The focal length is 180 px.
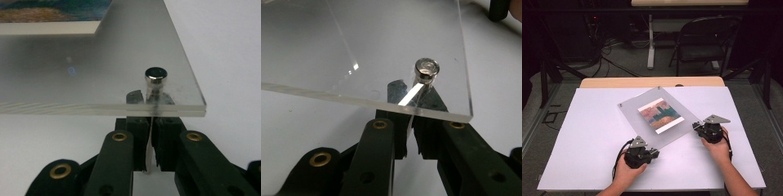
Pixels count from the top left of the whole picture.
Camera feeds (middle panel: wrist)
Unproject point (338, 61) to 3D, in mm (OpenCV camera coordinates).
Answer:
(-41, -28, 137)

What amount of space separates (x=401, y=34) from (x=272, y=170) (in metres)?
0.151

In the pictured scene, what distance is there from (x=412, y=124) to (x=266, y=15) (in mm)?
146

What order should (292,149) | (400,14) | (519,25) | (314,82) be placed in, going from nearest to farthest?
(292,149) < (314,82) < (400,14) < (519,25)

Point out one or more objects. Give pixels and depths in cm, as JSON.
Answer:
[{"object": "metal corner post", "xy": [427, 69], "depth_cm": 8.5}]

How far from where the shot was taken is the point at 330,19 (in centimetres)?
16.2

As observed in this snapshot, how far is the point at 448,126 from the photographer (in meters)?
0.073

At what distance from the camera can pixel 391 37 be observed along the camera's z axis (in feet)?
0.563

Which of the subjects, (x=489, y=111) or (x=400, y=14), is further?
(x=400, y=14)

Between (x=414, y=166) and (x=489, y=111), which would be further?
(x=489, y=111)

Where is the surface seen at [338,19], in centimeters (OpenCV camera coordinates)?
(-5.0, -7.3, 16.6)

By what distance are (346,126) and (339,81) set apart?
3.6 centimetres

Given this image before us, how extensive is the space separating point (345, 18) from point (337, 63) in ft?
0.195

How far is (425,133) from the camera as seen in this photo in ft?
0.262

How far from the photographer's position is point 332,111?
119mm

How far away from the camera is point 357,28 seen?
166mm

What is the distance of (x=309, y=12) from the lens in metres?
0.159

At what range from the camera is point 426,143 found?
0.264 ft
